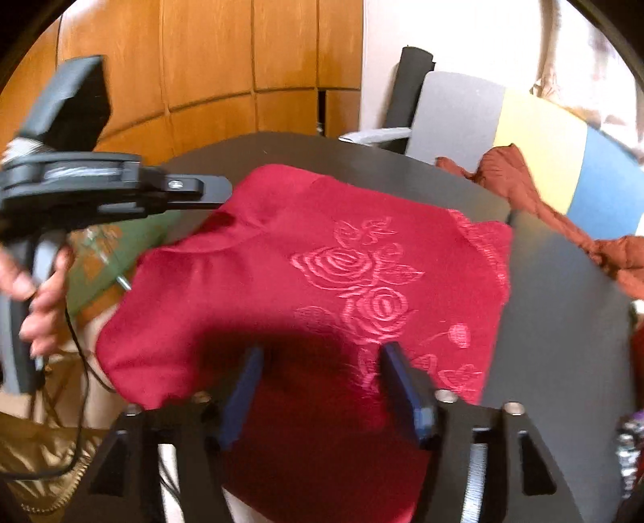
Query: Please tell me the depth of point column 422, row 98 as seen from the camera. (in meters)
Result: 0.812 m
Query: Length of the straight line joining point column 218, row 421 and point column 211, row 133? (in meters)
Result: 1.046 m
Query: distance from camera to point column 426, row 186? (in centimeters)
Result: 48.2 cm
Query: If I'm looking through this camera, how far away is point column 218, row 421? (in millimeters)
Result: 64 mm
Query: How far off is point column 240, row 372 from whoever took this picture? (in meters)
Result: 0.090 m
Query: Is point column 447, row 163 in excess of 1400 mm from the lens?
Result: no
